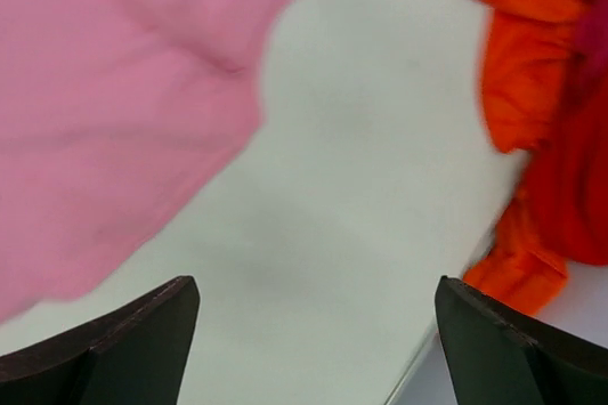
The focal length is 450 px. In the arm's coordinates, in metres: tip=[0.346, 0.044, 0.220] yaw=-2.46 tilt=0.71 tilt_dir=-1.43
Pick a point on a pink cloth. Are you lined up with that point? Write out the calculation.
Pink cloth: at (105, 64)
Where the gripper would land if lowered vertically: (204, 182)
Offset right in the image ≈ -0.059 m
Offset up in the image ≈ 0.086 m
Image right, in the arm's axes = (cos(yaw), sin(yaw)) = (cos(-2.46), sin(-2.46)) = (-0.777, -0.630)
Image up, in the arm's axes = (-sin(yaw), cos(yaw)) = (0.630, -0.777)
Move = offset right * image right + offset up * image up = -0.059 * (-0.777, -0.630) + 0.086 * (0.630, -0.777) = (0.100, -0.030) m
New position = tip + move = (0.346, 0.044) + (0.100, -0.030) = (0.446, 0.014) m
Length of the move = sqrt(0.100^2 + (-0.030)^2) = 0.104 m
Lined up (within 0.02 m)? 0.104 >= 0.02, so no
